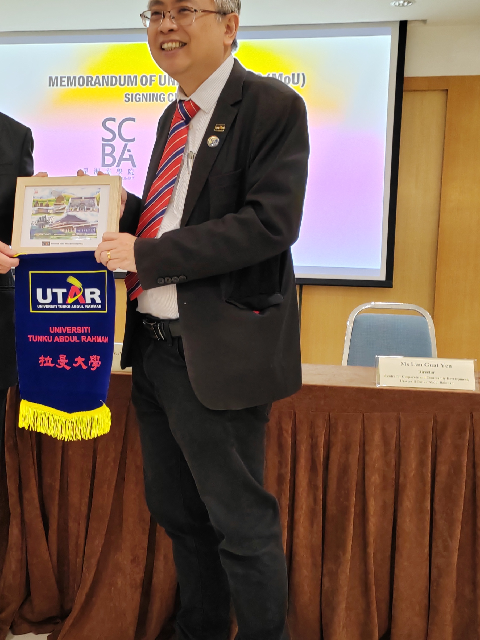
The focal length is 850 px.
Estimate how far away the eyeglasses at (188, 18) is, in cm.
183.6
